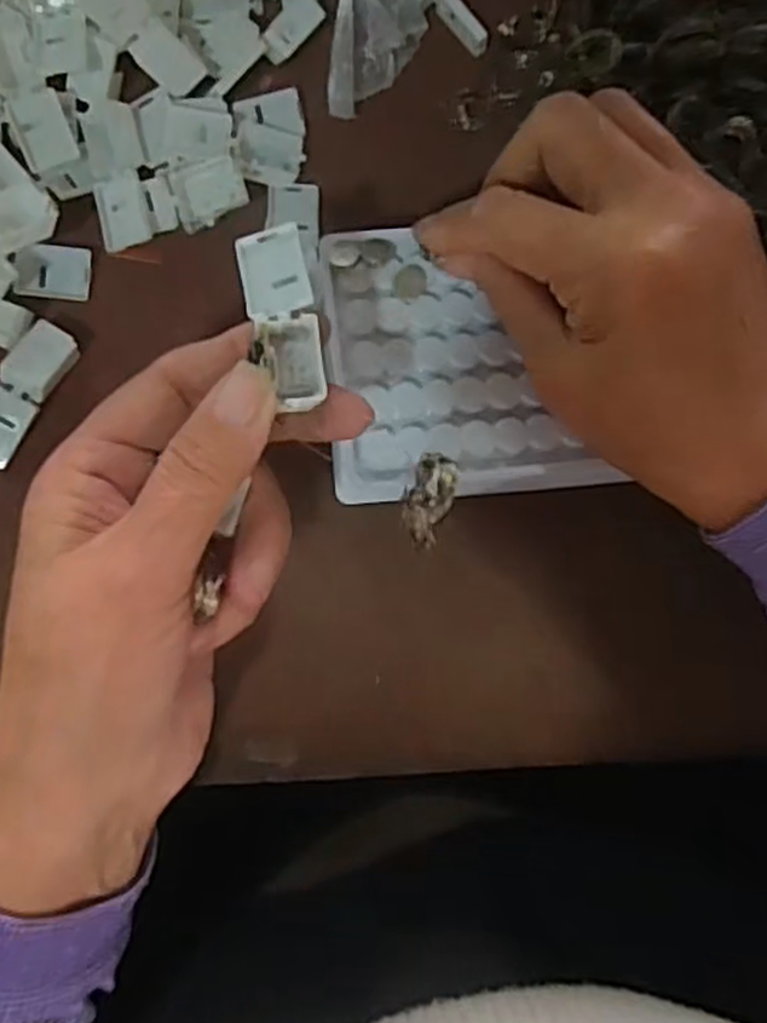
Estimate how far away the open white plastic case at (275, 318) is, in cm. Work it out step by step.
Edges: (265, 229), (303, 414)
True size ≈ 5.4 cm
Size in the image = √((303 - 265)² + (414 - 229)²) = 189 px
Focal length ≈ 860 px
Distance from the camera = focal length · true size / size in the image = 860 · 5.4 / 189 = 24.6 cm
